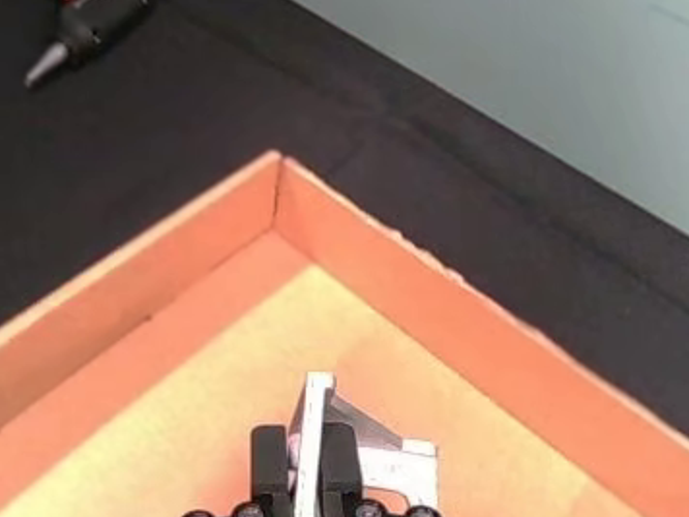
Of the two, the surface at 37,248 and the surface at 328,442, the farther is the surface at 37,248.
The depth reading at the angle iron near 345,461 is 0.15 meters.
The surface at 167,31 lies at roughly 0.39 meters from the camera.
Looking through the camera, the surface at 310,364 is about 0.28 meters away.
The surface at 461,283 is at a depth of 0.26 meters.
